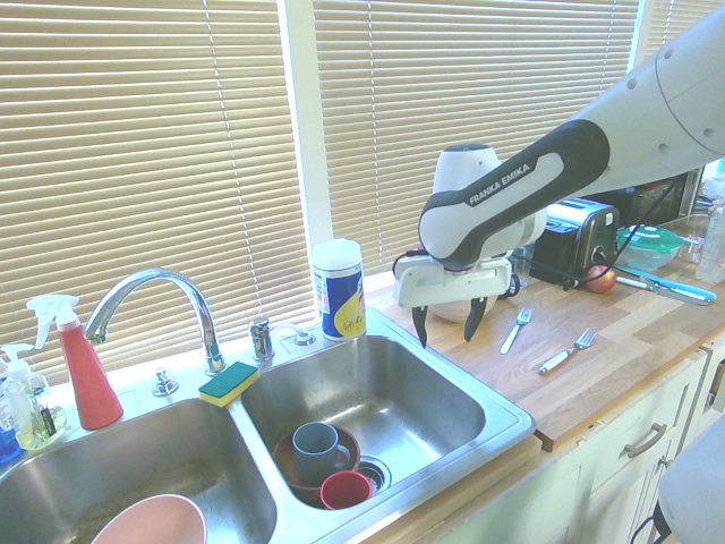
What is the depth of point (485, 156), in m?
0.618
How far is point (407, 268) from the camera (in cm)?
70.3
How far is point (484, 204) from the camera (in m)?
0.496
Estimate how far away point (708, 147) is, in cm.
37.4
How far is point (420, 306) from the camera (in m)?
0.747
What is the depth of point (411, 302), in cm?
72.9
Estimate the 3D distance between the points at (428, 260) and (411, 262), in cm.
2.9
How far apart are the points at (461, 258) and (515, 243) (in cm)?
9.0
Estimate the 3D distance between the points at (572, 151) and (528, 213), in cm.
7.8
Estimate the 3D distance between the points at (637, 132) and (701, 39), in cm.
7.7
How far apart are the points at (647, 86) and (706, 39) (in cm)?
4.7
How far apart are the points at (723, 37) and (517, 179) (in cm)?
18.5
